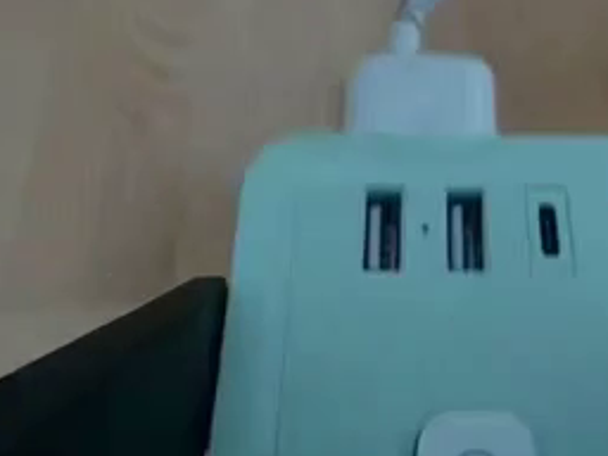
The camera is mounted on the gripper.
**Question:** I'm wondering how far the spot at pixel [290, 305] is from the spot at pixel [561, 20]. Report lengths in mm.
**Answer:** 167 mm

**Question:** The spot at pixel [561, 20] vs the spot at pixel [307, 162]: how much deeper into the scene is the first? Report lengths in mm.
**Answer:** 115 mm

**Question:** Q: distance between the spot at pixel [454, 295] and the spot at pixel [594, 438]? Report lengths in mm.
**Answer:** 25 mm

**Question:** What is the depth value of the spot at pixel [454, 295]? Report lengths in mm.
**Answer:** 101 mm

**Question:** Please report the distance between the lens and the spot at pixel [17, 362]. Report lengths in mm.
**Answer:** 194 mm

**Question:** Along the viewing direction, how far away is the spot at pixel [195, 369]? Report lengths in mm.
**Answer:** 96 mm

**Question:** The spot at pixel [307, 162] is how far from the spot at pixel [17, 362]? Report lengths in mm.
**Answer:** 112 mm

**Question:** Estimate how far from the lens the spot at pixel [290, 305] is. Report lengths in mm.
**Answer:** 102 mm

